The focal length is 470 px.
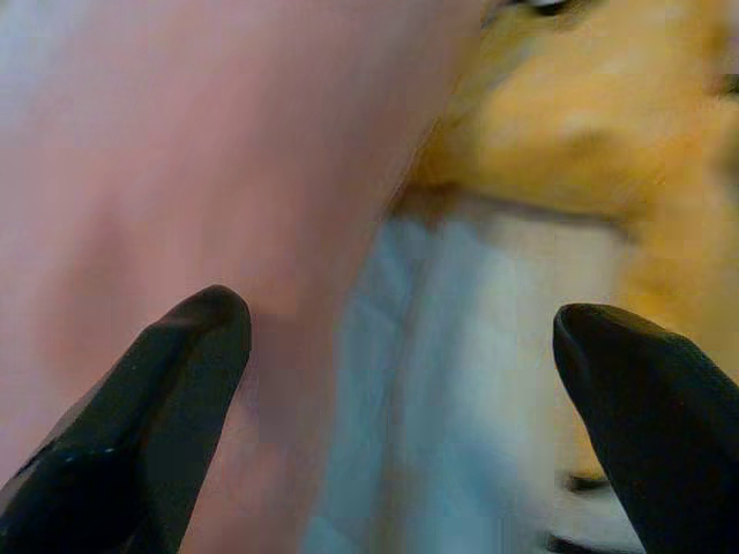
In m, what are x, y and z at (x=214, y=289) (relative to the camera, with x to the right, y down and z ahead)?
(-0.033, 0.003, 0.099)

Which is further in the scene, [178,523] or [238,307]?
[238,307]

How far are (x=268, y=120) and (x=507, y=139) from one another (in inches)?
4.54

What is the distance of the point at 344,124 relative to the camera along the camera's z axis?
13.2 centimetres

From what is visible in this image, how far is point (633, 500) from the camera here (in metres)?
0.076

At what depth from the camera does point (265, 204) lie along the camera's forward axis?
0.384 feet

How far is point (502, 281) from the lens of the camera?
0.723ft

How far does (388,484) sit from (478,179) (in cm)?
14.5

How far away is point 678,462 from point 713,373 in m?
0.014

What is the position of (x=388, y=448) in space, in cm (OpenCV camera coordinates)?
(1.0, 8.1, 21.5)

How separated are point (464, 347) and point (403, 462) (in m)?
0.059

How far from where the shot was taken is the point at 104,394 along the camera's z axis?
0.064 m

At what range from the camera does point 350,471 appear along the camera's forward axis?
221mm

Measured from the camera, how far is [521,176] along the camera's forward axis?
0.648 ft

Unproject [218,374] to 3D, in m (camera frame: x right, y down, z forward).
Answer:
(-0.027, 0.018, 0.083)

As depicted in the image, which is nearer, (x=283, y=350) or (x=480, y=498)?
(x=283, y=350)

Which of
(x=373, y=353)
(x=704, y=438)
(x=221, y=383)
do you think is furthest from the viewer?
(x=373, y=353)

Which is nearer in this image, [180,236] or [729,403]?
[729,403]

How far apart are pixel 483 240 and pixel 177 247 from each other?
15.5 centimetres

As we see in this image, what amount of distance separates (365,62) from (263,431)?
0.106 m

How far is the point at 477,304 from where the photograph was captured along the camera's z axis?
0.727 ft

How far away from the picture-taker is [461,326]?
0.723 feet

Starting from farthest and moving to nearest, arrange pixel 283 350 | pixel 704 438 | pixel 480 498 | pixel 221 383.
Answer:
pixel 480 498 → pixel 283 350 → pixel 221 383 → pixel 704 438
